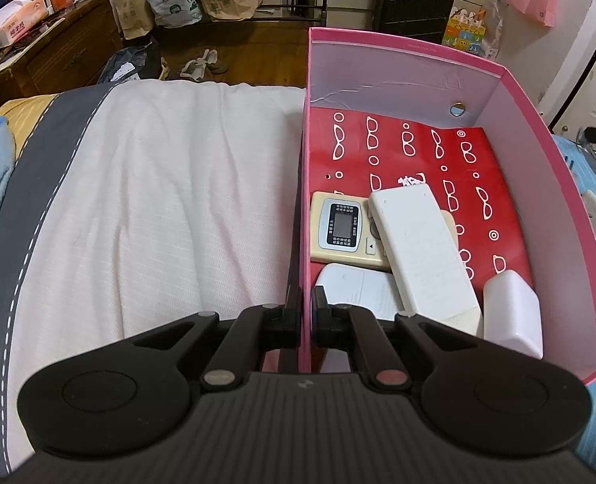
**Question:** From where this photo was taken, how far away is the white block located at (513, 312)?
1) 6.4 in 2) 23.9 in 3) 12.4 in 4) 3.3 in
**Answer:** 1)

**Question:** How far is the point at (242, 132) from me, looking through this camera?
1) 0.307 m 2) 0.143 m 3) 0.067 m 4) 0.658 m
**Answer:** 1)

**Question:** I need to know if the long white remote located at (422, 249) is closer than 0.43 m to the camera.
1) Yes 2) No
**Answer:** 1)

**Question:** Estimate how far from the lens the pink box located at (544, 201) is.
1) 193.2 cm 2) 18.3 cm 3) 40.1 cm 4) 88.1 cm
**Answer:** 2)

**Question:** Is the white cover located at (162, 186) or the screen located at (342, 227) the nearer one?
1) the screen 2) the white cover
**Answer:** 1)

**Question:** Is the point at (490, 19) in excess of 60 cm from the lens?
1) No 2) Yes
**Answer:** 2)

